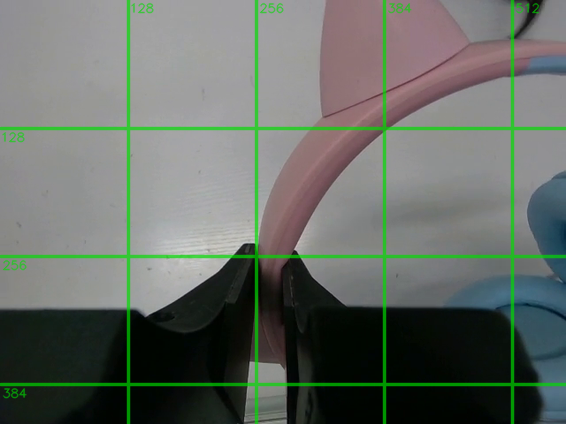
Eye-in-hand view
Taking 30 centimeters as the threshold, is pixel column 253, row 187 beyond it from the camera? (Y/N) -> Y
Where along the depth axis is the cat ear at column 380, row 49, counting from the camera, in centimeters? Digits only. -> 10.8
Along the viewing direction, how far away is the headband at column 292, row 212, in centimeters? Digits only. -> 11.4
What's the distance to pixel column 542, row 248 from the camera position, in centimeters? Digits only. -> 18.1
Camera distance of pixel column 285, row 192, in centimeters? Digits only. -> 11.7
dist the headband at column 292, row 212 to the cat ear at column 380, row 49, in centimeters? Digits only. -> 5.8
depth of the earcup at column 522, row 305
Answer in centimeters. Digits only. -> 18.3
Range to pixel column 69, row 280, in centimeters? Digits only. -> 41.8
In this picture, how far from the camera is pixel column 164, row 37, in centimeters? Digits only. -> 45.5
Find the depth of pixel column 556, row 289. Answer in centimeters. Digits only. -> 18.1
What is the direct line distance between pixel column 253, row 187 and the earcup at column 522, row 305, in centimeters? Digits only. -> 29.8
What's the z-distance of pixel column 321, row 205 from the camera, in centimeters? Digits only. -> 41.1
